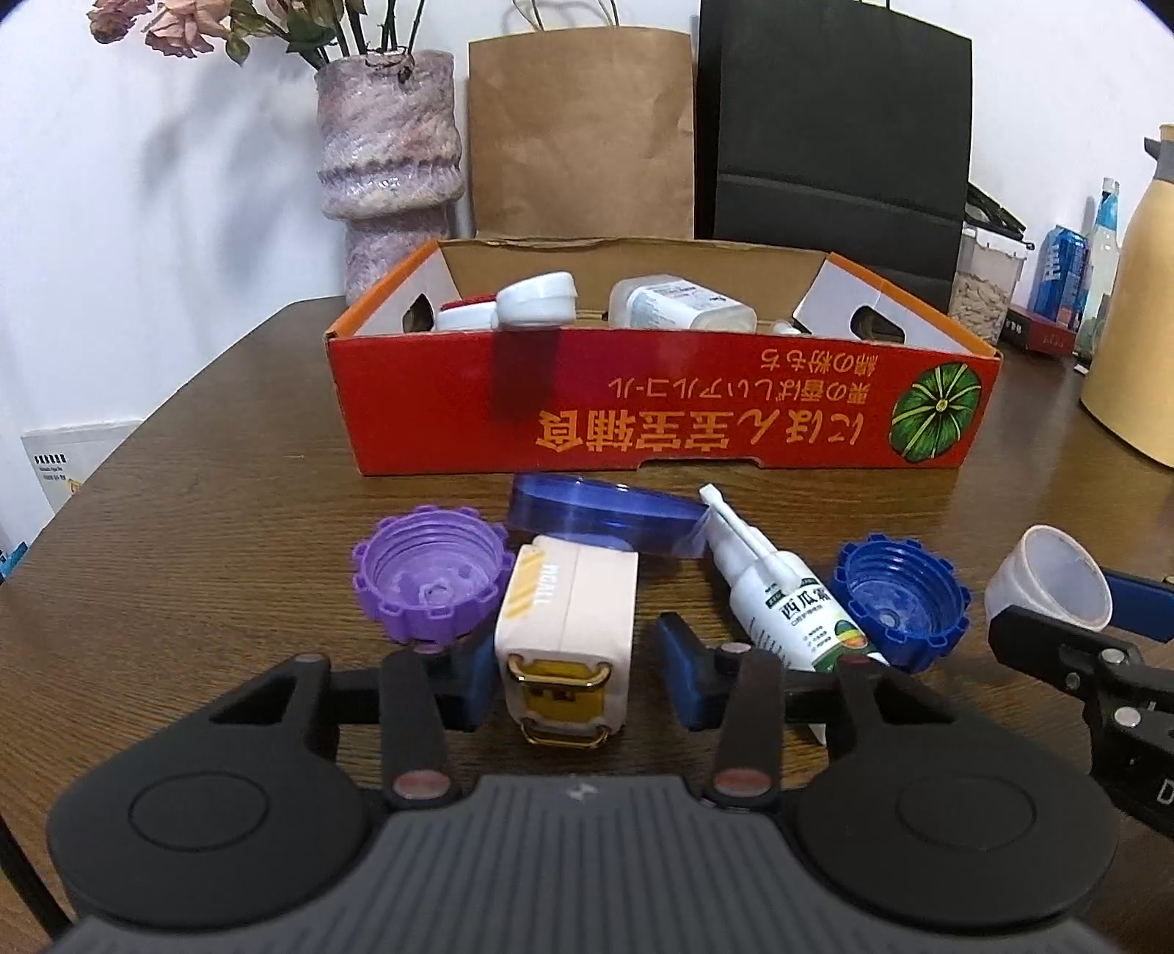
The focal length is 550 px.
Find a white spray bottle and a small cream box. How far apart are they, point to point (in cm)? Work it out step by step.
White spray bottle: at (778, 595), depth ≈ 15.0 cm
Small cream box: at (566, 639), depth ≈ 11.7 cm
Offset in the image plane ≈ 6.1 cm
Depth offset = 15.0 − 11.7 = 3.3 cm
Distance = √(offset in the image plane² + depth offset²) = √(6.1² + 3.3²) = 6.9 cm
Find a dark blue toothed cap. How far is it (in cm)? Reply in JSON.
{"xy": [899, 595], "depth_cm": 16.4}
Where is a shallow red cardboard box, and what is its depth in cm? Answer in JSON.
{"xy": [661, 397], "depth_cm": 22.1}
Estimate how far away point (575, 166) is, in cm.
41.4
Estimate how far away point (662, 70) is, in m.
0.368
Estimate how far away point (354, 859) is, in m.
0.044
